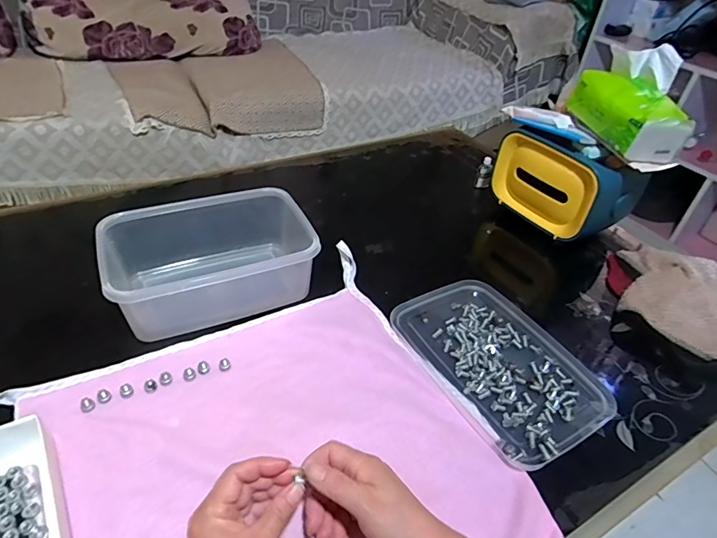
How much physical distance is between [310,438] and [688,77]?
6.768ft

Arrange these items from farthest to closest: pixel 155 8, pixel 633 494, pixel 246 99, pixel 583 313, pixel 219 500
pixel 155 8 > pixel 246 99 > pixel 583 313 > pixel 633 494 > pixel 219 500

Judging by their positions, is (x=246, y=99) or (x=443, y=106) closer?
(x=246, y=99)

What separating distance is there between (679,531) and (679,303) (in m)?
0.543

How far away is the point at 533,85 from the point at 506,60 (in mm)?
192

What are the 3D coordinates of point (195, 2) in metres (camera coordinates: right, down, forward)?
(-0.521, -0.852, 1.459)

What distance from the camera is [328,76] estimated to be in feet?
4.798

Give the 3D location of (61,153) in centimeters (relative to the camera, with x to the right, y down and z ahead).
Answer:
(-70.5, -27.3, 107.9)

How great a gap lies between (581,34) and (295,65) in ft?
5.258

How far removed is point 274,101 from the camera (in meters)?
1.305

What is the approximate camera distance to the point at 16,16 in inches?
54.45

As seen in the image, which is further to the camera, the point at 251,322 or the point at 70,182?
the point at 70,182

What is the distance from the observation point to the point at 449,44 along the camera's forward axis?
2.004 m

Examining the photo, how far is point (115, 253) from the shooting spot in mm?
564

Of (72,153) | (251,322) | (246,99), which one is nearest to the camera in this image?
(251,322)

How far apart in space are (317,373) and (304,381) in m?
0.017

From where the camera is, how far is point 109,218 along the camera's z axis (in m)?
0.541

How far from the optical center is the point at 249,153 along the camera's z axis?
1.331 m

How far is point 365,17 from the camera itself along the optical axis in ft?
6.890

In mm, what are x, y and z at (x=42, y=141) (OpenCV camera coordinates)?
(-729, -293, 1048)

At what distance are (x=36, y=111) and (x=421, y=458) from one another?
1.193 meters

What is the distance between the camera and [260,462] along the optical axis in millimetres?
353

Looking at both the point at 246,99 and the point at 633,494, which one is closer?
the point at 633,494
